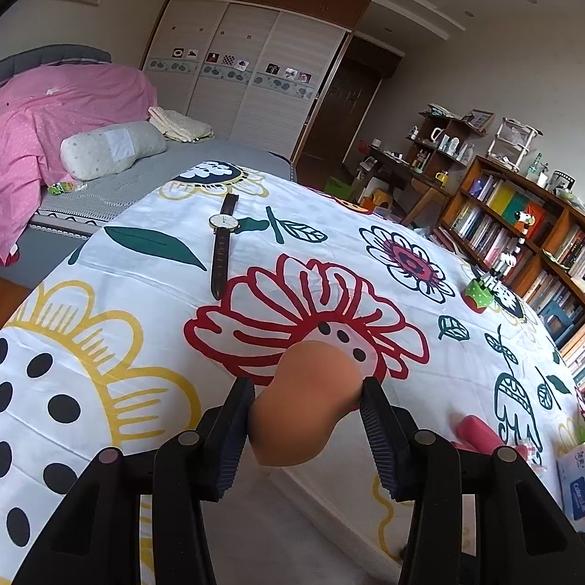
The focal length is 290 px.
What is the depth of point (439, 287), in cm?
36.3
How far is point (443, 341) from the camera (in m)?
0.270
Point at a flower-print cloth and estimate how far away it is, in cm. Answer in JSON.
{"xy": [122, 279], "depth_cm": 17.8}
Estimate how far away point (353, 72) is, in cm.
366.2
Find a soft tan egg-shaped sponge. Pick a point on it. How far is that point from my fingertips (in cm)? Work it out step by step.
Where the fingertips would meet: at (308, 383), depth ≈ 13.1 cm
Soft tan egg-shaped sponge: at (303, 400), depth ≈ 10.1 cm
Ahead = object depth - fingertip depth = 10.1 - 13.1 = -3.0 cm
Right of the fingertips ≈ -0.2 cm
Down from the fingertips ≈ -0.1 cm
Total distance = √(ahead² + right² + down²) = √((-3.0)² + (-0.2)² + (-0.1)²) = 3.0 cm
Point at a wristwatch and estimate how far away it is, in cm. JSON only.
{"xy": [223, 245], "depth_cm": 22.5}
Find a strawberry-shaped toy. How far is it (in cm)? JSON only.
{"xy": [480, 294], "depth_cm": 35.1}
